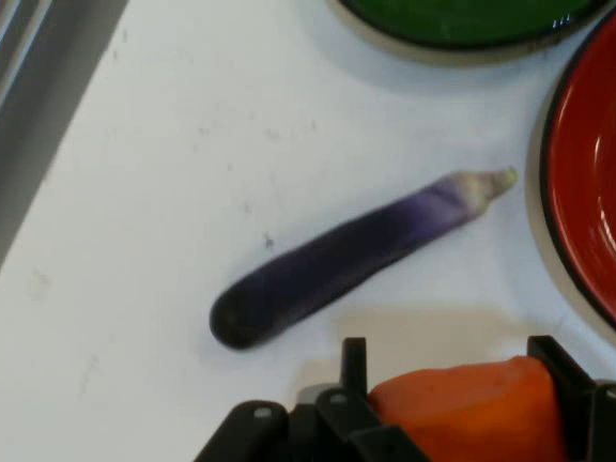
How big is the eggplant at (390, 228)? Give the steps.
True size ≈ 19.1 cm
Endpoints: (213, 333), (488, 171)
Size in the image = √((488 - 213)² + (333 - 171)²) = 319 px
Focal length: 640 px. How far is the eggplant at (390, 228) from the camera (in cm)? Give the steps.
Distance = focal length × true size / size in the image = 640 × 19.1 / 319 = 38.3 cm
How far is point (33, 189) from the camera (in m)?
0.506
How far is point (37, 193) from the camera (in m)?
0.488
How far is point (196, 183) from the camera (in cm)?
45.0
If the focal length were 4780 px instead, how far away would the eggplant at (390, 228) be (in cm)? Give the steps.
Distance = focal length × true size / size in the image = 4780 × 19.1 / 319 = 286.2 cm
